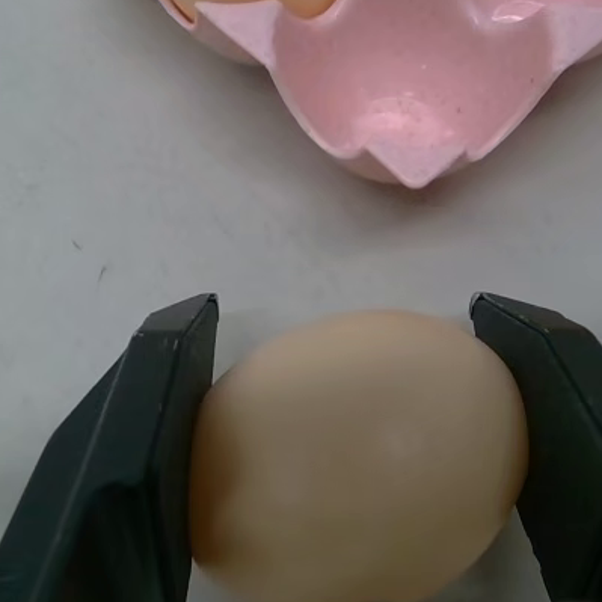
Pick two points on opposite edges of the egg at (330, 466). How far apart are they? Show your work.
Physical size ~ 4.3 cm
Endpoints: (192, 466), (525, 466)
Size in the image = 525 - 192 = 333 px
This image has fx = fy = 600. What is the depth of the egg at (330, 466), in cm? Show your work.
Depth = focal length * physical size / size in the image = 600 * 4.3 / 333 = 7.7 cm
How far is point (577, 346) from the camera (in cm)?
7.5
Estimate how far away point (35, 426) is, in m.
0.099
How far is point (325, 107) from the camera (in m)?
0.115
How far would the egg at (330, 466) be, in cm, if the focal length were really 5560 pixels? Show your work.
Depth = focal length * physical size / size in the image = 5560 * 4.3 / 333 = 71.8 cm
